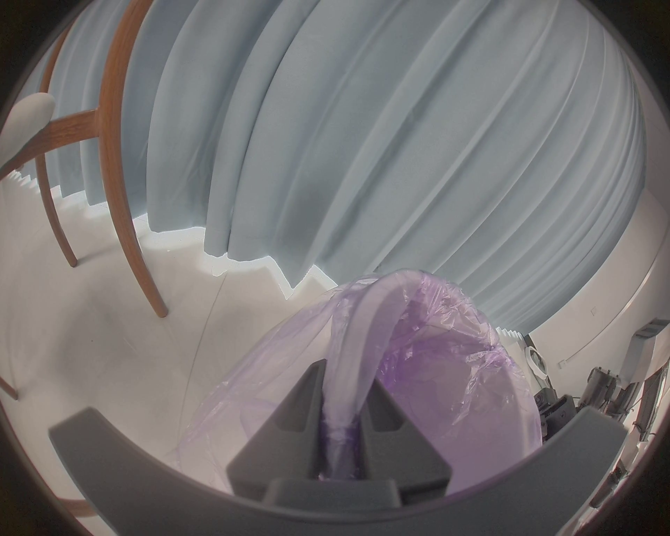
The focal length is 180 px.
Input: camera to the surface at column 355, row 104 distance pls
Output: Looks like 27.5 cm.
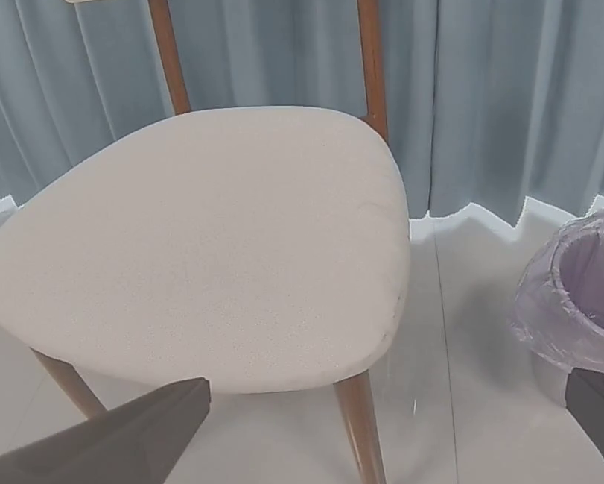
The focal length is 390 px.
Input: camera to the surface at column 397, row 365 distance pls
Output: Looks like 65.3 cm.
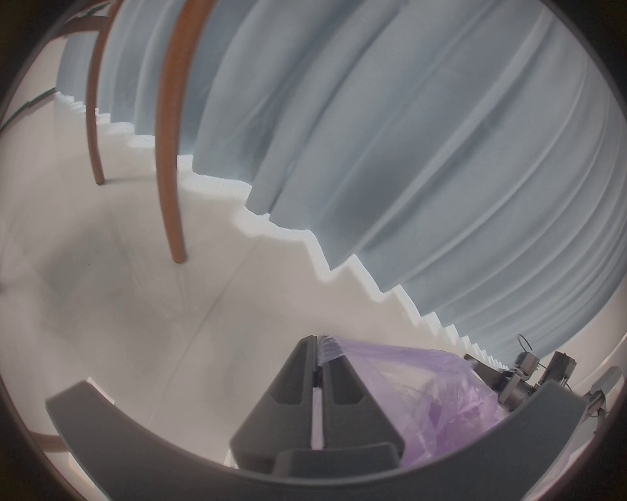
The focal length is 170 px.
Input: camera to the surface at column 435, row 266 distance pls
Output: Looks like 46.5 cm.
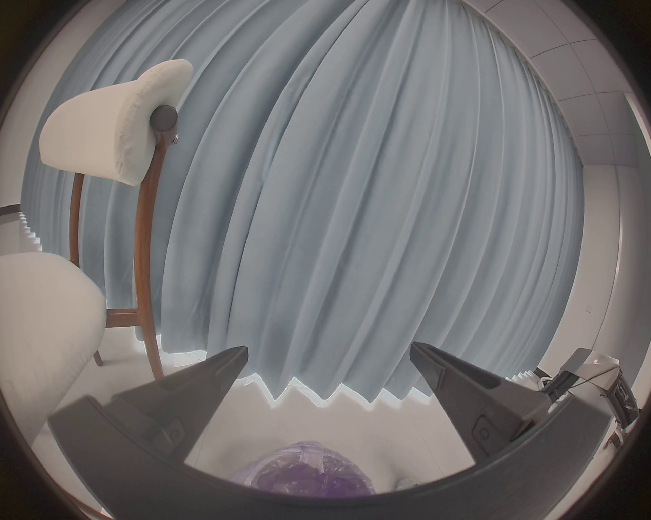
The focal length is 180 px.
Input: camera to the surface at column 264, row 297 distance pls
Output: Looks like 49.5 cm.
